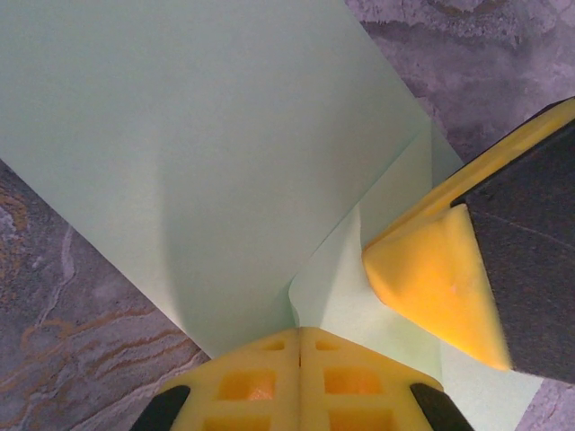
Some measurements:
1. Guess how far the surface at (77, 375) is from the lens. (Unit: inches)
3.1 in
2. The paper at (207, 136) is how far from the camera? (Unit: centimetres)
9.1 cm
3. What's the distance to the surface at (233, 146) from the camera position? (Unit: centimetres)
9.3 cm
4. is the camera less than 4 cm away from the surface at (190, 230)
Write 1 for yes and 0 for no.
0
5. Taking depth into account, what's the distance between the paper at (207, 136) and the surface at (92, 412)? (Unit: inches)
2.8 in
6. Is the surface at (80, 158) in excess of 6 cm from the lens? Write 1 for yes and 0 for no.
1
